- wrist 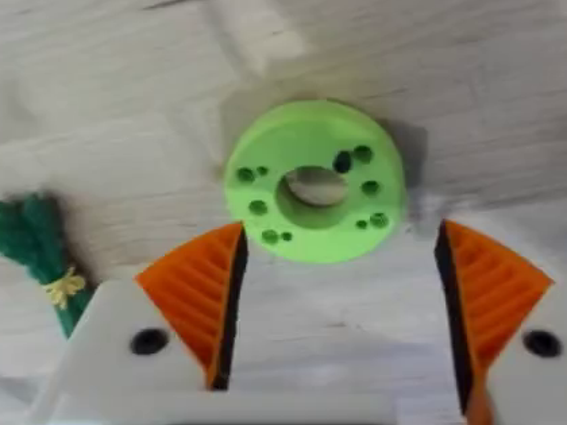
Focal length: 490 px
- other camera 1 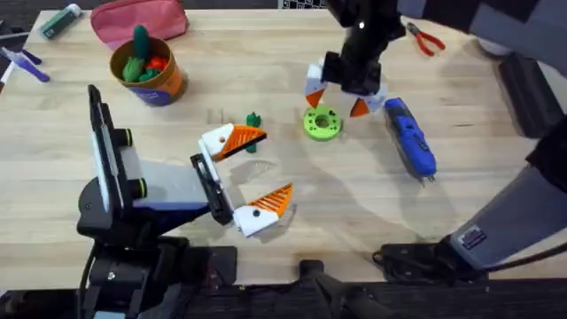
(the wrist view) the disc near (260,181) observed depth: 0.241m
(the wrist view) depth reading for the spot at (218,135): 0.255m
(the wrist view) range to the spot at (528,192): 0.242m
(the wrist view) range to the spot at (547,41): 0.200m
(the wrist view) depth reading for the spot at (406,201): 0.258m
